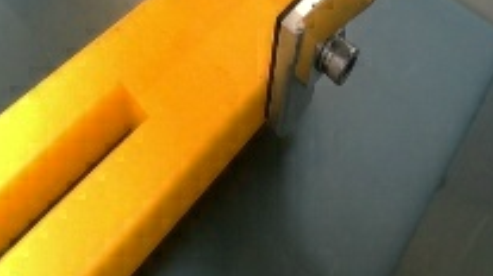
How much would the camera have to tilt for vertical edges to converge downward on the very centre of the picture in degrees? 33
